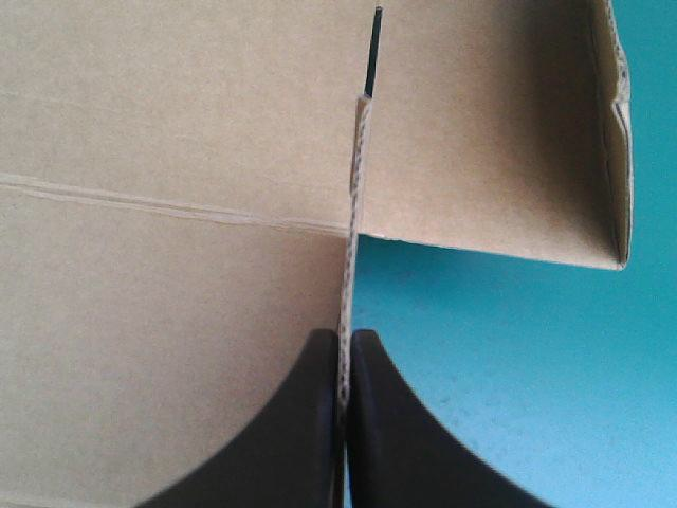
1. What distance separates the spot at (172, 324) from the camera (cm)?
It's roughly 21 centimetres from the lens.
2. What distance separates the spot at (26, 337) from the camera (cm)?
It's roughly 20 centimetres from the lens.
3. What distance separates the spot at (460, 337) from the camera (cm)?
It's roughly 25 centimetres from the lens.
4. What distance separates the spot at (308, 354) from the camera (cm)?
It's roughly 10 centimetres from the lens.
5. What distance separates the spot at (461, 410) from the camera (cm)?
It's roughly 24 centimetres from the lens.
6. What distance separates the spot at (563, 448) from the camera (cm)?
It's roughly 24 centimetres from the lens.
